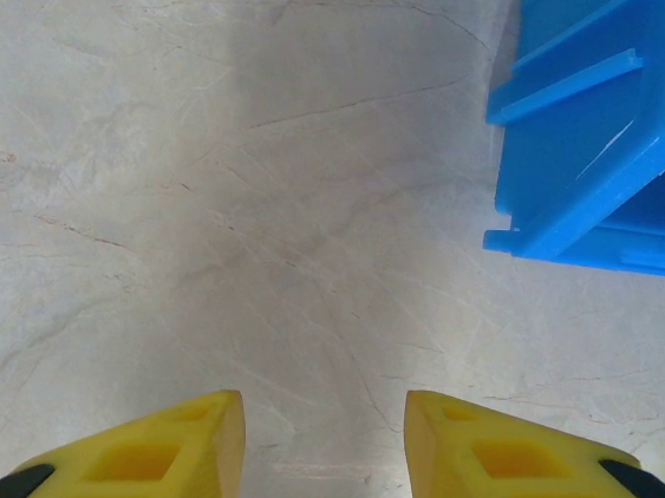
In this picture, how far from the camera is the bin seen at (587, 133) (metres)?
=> ~0.148 m
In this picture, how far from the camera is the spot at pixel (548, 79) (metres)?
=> ~0.166 m
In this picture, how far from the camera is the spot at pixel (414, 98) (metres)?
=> ~0.218 m
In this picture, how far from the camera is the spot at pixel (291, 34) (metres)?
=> ~0.209 m
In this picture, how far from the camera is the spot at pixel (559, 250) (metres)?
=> ~0.166 m
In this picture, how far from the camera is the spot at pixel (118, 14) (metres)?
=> ~0.200 m
